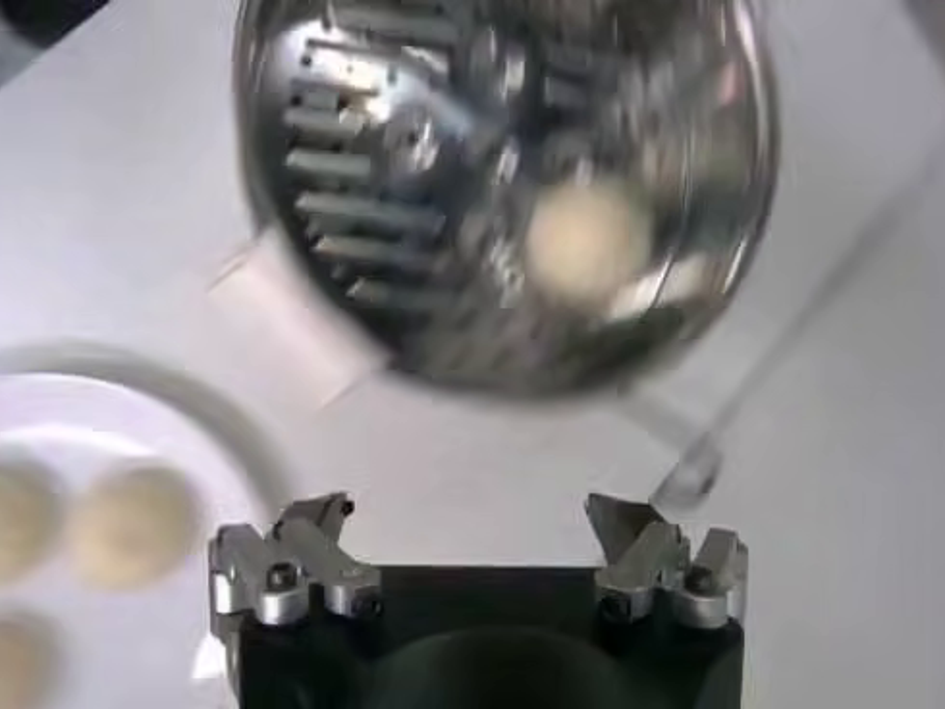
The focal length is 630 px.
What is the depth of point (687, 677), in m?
0.130
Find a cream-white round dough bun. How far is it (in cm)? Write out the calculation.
Position in the image: (134, 528)
Edge pixels: (70, 527), (199, 527)
Span in the image = 199 - 70 = 129 px
Real span ~ 8.7 cm
Depth = focal length * real span / span in the image = 630 * 8.7 / 129 = 42.5 cm
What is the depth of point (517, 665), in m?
0.125
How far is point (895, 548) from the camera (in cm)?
57.4
